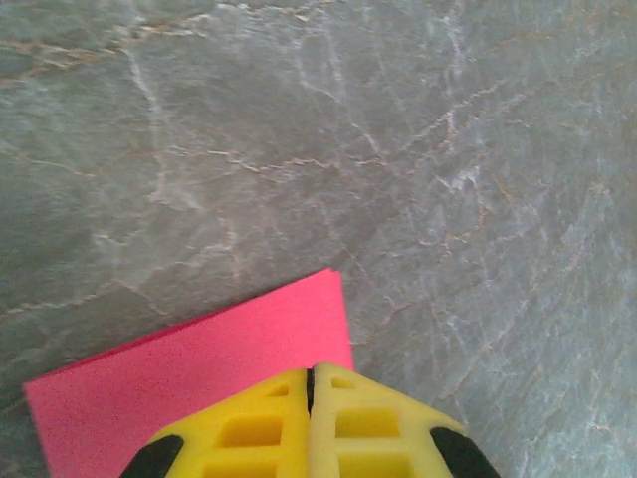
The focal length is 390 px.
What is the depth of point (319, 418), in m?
0.066
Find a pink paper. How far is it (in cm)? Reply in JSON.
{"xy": [98, 407], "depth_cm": 9.6}
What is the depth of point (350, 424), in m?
0.072
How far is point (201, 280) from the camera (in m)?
0.114
